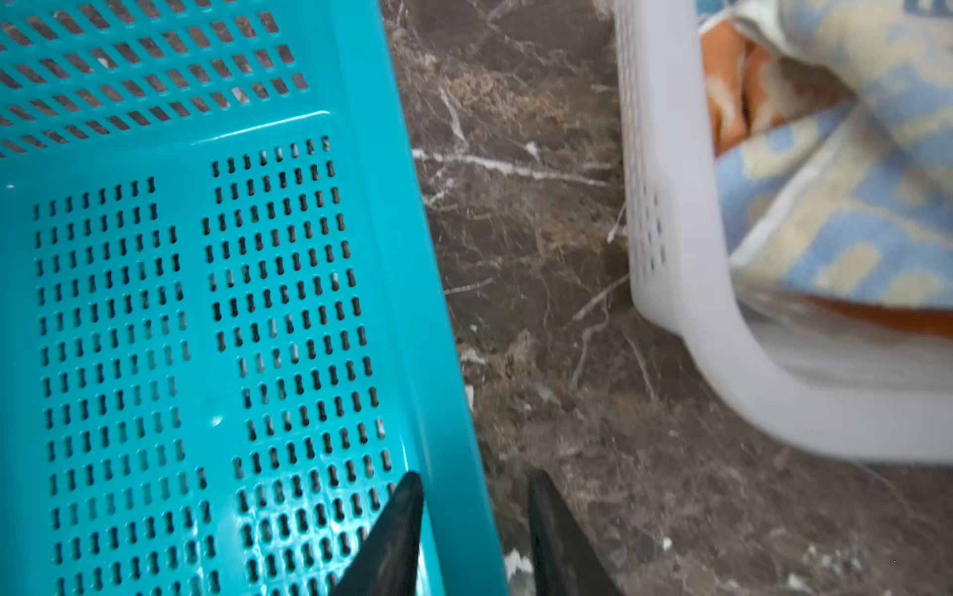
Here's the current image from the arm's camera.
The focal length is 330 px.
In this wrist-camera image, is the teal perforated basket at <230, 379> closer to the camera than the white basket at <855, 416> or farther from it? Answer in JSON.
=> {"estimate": "farther"}
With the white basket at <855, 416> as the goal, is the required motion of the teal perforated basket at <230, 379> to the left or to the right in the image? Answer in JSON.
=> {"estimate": "right"}
